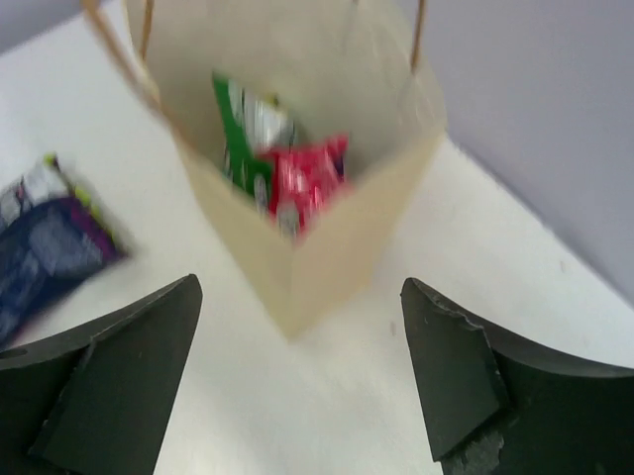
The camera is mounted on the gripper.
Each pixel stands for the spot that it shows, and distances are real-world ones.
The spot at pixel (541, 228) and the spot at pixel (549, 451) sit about 46.1 cm from each other.
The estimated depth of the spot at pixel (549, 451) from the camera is 6.1 cm.
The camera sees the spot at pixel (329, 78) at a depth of 33.0 cm.
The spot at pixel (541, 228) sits 45.8 cm from the camera.
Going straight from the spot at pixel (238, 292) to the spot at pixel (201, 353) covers 7.7 cm.
